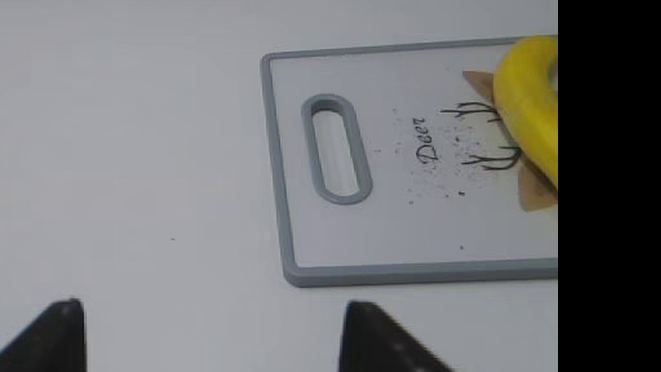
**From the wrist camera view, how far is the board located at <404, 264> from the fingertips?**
approx. 0.306 metres

